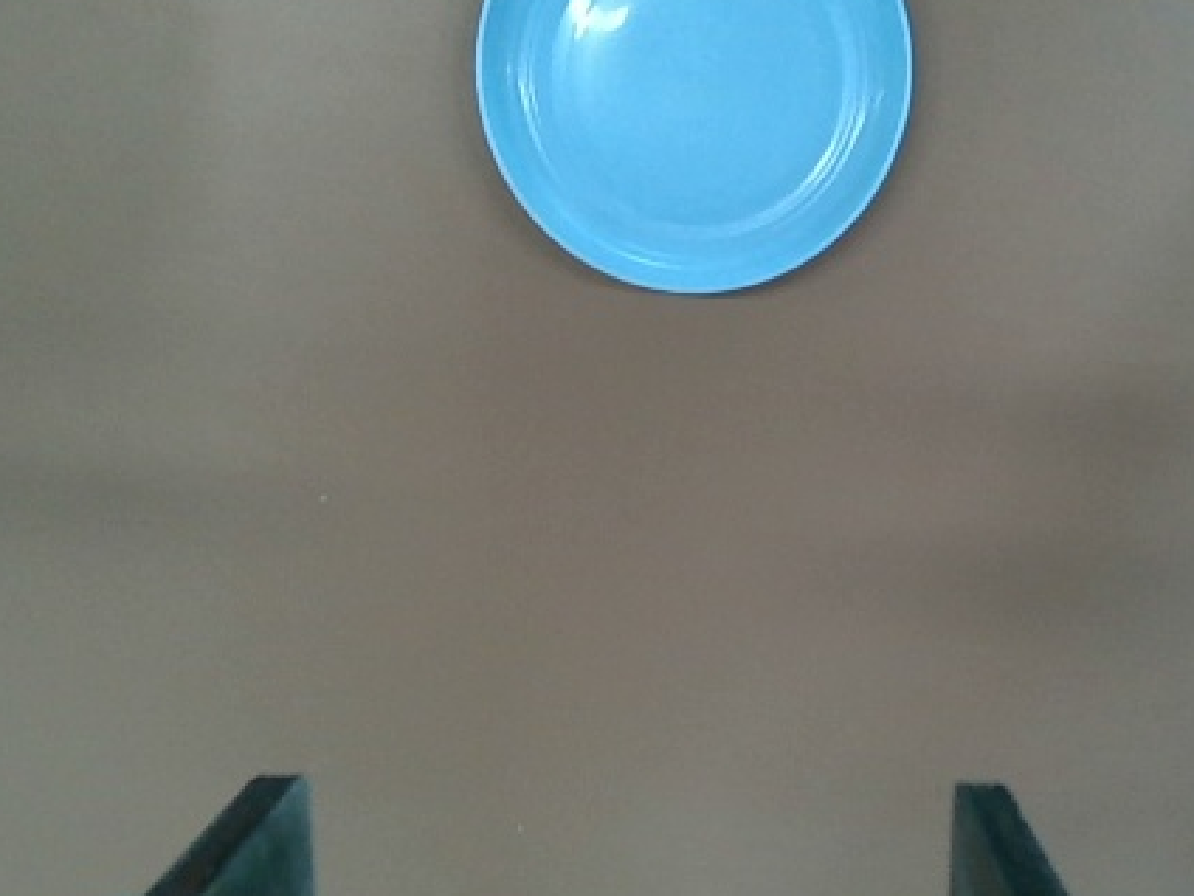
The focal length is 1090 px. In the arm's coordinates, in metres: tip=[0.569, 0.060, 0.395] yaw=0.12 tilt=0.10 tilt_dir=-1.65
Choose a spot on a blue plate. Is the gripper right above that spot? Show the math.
Blue plate: at (696, 49)
Going straight down, the gripper lands at: (700, 360)
Offset right in the picture: about 0.000 m
Offset up in the picture: about 0.150 m
Picture right, in the arm's axes = (cos(yaw), sin(yaw)) = (cos(0.12), sin(0.12)) = (0.993, 0.120)
Picture up, in the arm's axes = (-sin(yaw), cos(yaw)) = (-0.120, 0.993)
Move = offset right * picture right + offset up * picture up = 0.000 * (0.993, 0.120) + 0.150 * (-0.120, 0.993) = (-0.018, 0.149) m
Goal = tip + move = (0.569, 0.060) + (-0.018, 0.149) = (0.551, 0.209) m
Length of the move = sqrt((-0.018)^2 + 0.149^2) = 0.150 m
Lined up (within 0.02 m)? 0.150 >= 0.02, so no
